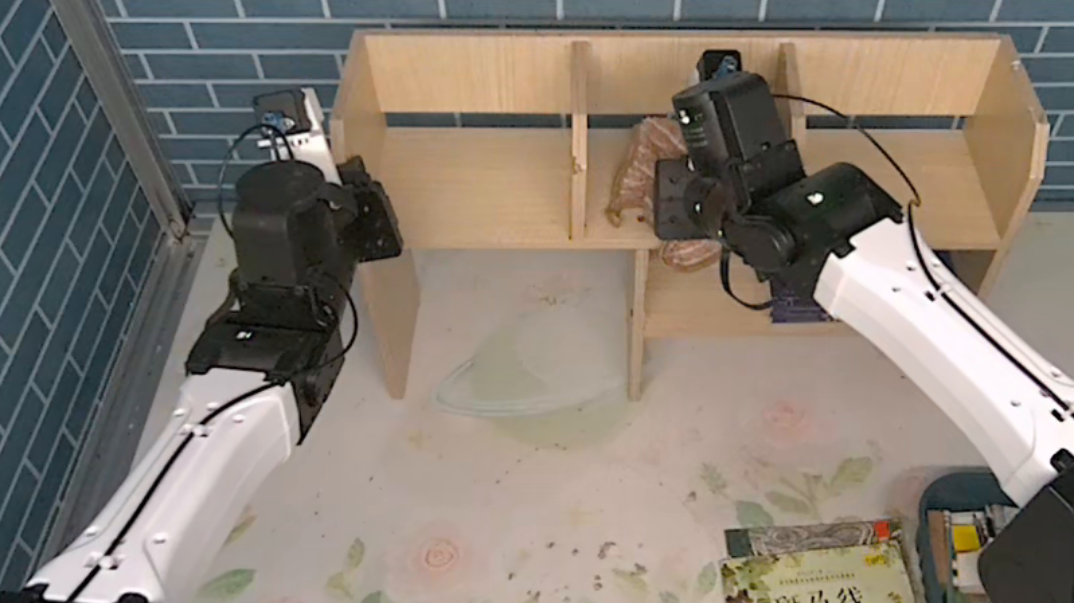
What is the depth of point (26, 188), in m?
0.96
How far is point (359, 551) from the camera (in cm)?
94.2
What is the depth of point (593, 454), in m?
1.01
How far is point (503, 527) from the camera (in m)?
0.96
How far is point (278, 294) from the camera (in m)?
0.64
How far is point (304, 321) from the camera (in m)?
0.64
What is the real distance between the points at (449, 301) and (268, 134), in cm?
47.5
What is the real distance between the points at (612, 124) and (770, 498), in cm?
40.1
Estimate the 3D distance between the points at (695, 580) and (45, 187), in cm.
74.9
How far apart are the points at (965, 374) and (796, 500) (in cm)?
45.6
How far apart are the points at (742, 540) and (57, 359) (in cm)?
72.0
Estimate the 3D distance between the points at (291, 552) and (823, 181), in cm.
62.7
